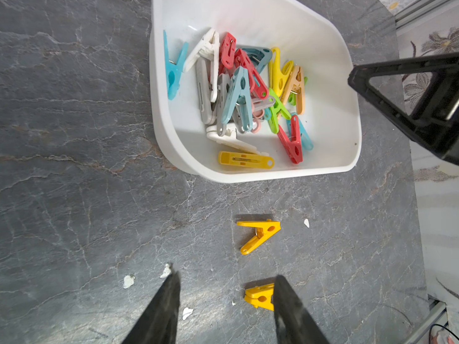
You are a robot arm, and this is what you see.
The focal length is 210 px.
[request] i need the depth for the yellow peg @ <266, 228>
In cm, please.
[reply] 22.8
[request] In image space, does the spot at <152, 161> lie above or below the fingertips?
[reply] above
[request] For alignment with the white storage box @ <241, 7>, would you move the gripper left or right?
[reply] right
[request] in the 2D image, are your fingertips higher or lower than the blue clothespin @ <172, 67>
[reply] lower
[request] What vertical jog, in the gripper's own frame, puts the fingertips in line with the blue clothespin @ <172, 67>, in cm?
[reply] 7.6 up
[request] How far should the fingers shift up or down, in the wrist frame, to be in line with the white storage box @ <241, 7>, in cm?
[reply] 12.3 up
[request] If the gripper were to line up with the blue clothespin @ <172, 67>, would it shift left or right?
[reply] left
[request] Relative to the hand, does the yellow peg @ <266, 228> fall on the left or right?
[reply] right
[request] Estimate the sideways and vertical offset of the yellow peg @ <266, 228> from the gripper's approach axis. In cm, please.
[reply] 4.6 right, then 7.2 down
